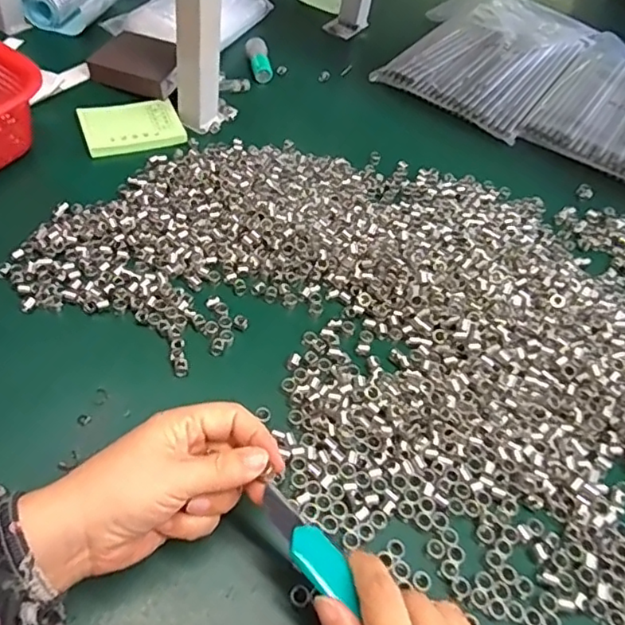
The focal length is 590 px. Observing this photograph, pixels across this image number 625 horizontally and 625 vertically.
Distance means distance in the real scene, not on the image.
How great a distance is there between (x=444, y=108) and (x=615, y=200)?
0.213 m

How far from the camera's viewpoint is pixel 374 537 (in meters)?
0.362

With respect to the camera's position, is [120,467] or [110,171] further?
[110,171]

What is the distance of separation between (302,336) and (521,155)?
37.8cm

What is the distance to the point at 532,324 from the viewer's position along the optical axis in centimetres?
46.8

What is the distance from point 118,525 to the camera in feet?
0.939

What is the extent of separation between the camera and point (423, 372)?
0.438m

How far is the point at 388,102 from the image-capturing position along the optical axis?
0.709m

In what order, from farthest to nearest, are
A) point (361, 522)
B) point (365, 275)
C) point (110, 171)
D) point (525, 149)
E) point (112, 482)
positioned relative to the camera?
point (525, 149) > point (110, 171) > point (365, 275) > point (361, 522) > point (112, 482)

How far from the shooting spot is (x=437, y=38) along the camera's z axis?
2.595ft

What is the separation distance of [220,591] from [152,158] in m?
0.385

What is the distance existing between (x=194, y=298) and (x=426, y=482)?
21.1 centimetres

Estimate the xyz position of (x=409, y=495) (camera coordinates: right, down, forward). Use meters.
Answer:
(0.060, 0.113, 0.381)

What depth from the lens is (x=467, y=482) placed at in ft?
1.290

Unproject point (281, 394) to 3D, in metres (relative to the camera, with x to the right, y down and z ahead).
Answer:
(-0.022, 0.057, 0.417)

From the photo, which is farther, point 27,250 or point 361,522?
point 27,250

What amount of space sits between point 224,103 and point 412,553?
47.2 centimetres

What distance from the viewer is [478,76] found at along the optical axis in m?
0.729

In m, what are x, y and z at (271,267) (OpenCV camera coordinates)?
(-0.034, -0.037, 0.479)

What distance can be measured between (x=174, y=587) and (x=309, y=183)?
1.167 ft

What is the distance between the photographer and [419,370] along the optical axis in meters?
0.440

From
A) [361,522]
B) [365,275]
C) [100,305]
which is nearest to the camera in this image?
[361,522]

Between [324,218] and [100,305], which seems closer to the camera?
[100,305]
